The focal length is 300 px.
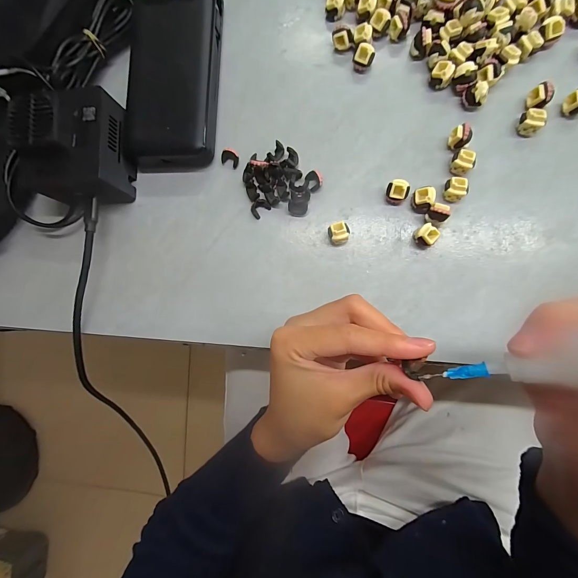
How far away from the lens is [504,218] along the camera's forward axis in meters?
0.223

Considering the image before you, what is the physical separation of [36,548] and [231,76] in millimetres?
1606

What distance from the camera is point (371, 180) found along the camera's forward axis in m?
0.240

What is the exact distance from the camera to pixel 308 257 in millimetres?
243

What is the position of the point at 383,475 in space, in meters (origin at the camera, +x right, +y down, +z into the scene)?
(0.122, 0.241, 0.382)

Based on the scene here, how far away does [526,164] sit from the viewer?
0.737 ft

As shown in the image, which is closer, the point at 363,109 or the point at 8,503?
the point at 363,109

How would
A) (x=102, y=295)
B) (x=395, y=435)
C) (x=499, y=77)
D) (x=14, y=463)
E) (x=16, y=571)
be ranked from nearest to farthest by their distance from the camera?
(x=499, y=77) < (x=102, y=295) < (x=395, y=435) < (x=16, y=571) < (x=14, y=463)

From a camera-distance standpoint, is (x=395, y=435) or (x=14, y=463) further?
(x=14, y=463)

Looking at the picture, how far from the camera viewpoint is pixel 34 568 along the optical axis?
1.040m

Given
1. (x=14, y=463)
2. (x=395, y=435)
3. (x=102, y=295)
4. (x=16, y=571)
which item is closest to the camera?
(x=102, y=295)

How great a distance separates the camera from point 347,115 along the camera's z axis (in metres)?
0.247

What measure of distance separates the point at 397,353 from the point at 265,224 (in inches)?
5.98

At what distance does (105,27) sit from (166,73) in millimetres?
80

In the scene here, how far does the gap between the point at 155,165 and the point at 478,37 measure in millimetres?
276

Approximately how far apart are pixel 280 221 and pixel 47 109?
7.53 inches

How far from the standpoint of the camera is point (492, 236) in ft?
0.733

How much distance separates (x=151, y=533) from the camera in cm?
27.7

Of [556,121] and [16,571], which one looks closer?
[556,121]

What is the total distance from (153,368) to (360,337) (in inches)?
40.13

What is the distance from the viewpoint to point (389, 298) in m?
0.231

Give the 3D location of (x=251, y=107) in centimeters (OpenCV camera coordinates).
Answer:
(-3.3, -15.8, 25.7)

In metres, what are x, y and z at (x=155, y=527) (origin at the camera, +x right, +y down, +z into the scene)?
(-0.126, 0.224, 0.278)
